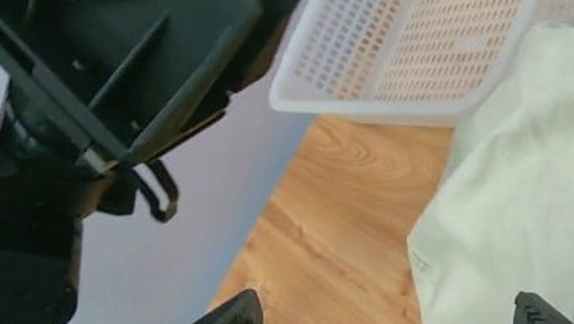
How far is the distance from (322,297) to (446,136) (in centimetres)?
21.2

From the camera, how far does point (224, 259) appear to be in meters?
0.886

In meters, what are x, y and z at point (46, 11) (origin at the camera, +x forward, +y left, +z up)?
(0.260, 0.083, 0.053)

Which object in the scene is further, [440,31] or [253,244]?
[253,244]

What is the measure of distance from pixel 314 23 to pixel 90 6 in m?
0.528

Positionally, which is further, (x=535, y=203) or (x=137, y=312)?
(x=137, y=312)

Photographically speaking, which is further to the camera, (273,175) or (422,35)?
(273,175)

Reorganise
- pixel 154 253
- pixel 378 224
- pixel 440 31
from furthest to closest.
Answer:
pixel 154 253 > pixel 440 31 > pixel 378 224

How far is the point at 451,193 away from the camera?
21.3 cm

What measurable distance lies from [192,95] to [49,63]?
0.055m

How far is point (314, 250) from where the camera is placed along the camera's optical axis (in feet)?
2.403

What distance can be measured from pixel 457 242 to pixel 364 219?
47.4 centimetres

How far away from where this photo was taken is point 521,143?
19.0 cm

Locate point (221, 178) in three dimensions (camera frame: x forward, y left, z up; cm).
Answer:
(86.4, 7.8, -2.3)

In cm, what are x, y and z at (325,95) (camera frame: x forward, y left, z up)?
(75.9, -4.6, 7.5)

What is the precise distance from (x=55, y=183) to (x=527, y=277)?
23.5 cm

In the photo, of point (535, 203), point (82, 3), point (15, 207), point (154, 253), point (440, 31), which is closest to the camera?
point (535, 203)

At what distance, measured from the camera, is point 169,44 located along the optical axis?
23.8cm

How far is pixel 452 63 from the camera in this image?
2.208 ft

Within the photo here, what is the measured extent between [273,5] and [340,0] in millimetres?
541

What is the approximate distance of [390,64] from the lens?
0.772 m

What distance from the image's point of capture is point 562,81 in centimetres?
18.4

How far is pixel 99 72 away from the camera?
0.260 metres
